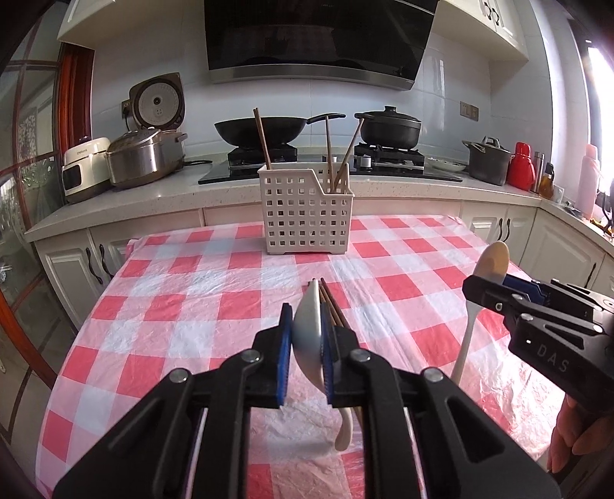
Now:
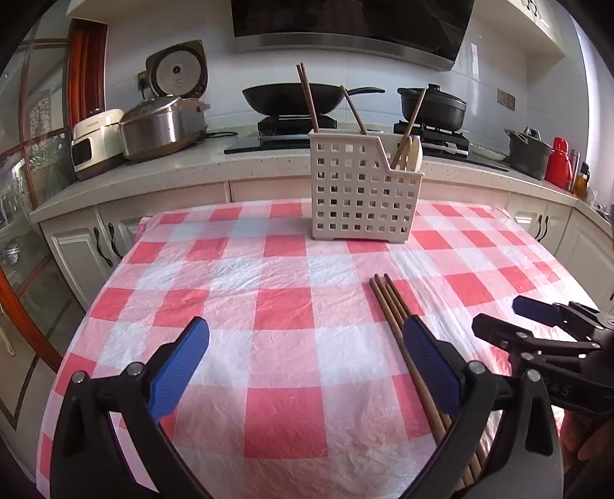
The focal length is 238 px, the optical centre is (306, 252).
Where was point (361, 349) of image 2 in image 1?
hidden
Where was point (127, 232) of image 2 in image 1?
[116, 253]
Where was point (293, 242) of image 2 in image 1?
[252, 257]
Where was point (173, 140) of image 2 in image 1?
[154, 170]
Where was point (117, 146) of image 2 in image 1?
[104, 173]
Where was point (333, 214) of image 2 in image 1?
[281, 233]
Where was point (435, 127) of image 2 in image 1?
[391, 147]
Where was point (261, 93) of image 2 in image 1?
[229, 127]
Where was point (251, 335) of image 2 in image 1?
[215, 323]
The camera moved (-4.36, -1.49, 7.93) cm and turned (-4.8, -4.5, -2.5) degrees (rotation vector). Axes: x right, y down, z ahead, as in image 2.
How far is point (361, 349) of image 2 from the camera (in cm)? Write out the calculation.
In image 1: hidden, so can't triangulate
Estimated depth ≈ 18.8 cm
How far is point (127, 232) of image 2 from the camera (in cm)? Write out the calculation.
In image 1: (116, 253)
Lens distortion: too large to triangulate
Estimated depth ≈ 47.5 cm
